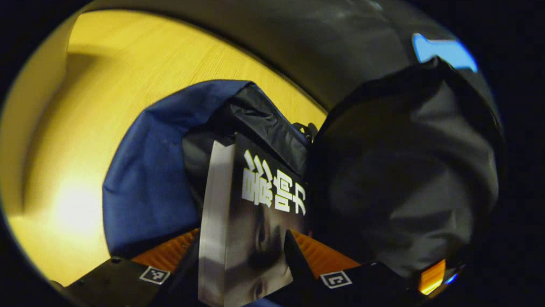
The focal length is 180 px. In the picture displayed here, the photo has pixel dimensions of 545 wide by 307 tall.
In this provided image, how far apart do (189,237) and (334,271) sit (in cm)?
10.3

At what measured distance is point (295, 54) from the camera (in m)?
0.306

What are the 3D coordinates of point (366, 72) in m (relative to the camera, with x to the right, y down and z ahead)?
(0.219, -0.208, 0.308)

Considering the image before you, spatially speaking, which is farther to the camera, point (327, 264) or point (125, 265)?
point (327, 264)

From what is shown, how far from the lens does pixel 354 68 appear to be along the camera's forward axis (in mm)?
308

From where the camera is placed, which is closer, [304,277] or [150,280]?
[150,280]

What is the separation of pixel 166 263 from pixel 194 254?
0.094 ft

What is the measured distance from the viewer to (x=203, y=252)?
93 mm

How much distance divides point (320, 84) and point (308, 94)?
0.064 meters

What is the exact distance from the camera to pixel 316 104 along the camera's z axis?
474 millimetres

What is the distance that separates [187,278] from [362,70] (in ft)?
1.483

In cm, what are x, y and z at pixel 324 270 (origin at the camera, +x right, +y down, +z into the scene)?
(3.1, 6.9, 6.9)

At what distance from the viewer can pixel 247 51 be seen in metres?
0.309

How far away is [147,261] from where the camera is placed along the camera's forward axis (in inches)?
2.20

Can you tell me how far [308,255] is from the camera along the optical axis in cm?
9.1

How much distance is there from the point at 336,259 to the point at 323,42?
0.363 metres

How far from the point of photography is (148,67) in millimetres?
159

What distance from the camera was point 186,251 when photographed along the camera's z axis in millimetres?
80

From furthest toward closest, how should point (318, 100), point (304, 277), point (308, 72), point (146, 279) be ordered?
point (318, 100) → point (308, 72) → point (304, 277) → point (146, 279)

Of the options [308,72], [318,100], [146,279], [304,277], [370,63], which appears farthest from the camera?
[318,100]

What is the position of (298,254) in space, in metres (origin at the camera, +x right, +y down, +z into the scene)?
(0.020, 0.074, 0.094)

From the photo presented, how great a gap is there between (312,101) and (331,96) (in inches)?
2.32
